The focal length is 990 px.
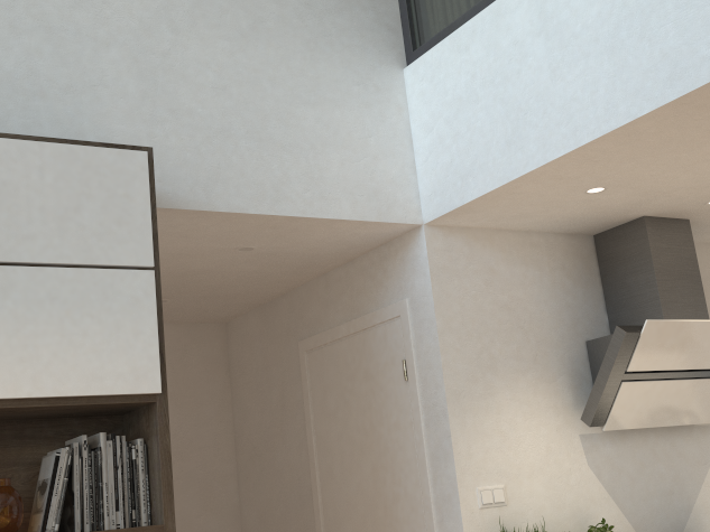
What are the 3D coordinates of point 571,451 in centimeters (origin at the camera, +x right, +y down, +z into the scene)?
(91, 78, 422)

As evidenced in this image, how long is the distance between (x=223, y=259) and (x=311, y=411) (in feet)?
3.23

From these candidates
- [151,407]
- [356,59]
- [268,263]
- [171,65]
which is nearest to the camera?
[151,407]

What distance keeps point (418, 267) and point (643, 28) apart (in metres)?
1.40

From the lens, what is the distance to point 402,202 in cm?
409

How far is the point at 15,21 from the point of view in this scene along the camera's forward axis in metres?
3.40

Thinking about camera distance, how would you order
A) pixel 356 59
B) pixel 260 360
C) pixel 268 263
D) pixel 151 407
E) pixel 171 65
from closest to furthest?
pixel 151 407 < pixel 171 65 < pixel 356 59 < pixel 268 263 < pixel 260 360

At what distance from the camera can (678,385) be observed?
4.36 metres

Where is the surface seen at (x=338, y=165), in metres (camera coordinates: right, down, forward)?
(-0.07, -0.40, 3.97)

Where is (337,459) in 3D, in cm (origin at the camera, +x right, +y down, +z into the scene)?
(-8, 90, 464)

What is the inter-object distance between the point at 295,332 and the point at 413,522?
50.5 inches

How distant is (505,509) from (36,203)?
2.18m

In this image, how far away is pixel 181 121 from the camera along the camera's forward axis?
3646mm

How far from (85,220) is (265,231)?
107 cm

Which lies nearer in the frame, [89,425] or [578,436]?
[89,425]

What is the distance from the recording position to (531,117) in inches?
141

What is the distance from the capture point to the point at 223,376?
18.6 ft

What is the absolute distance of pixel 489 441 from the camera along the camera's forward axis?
4.01 metres

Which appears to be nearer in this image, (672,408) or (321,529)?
(672,408)

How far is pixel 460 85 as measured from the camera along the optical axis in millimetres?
3934

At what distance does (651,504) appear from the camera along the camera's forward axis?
4379 mm

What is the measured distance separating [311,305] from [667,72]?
2.32 metres

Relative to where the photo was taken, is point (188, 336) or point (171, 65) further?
point (188, 336)
